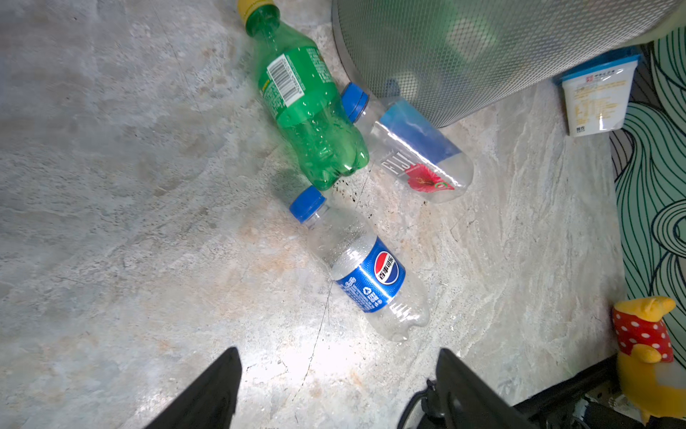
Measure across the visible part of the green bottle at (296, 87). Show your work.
True size ≈ 5.7 cm
Edge pixels: (266, 103), (328, 71)
Size in pixels = sqrt((328 - 266)^2 + (103 - 71)^2) = 70 px
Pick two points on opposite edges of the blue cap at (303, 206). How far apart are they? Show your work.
True size ≈ 2.9 cm
Edge pixels: (294, 216), (319, 191)
Size in pixels = sqrt((319 - 294)^2 + (216 - 191)^2) = 35 px
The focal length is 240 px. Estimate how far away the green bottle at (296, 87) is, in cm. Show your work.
Distance from the camera = focal length * true size / size in pixels = 240 * 5.7 / 70 = 19.5 cm
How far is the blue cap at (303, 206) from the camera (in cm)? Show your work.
Distance from the camera = focal length * true size / size in pixels = 240 * 2.9 / 35 = 19.9 cm
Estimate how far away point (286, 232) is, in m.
0.232
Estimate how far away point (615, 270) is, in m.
0.485
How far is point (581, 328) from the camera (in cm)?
42.3
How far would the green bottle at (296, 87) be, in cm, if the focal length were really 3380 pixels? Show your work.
Distance from the camera = focal length * true size / size in pixels = 3380 * 5.7 / 70 = 275.2 cm
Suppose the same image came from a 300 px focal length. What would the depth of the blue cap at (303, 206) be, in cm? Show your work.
Distance from the camera = focal length * true size / size in pixels = 300 * 2.9 / 35 = 24.9 cm
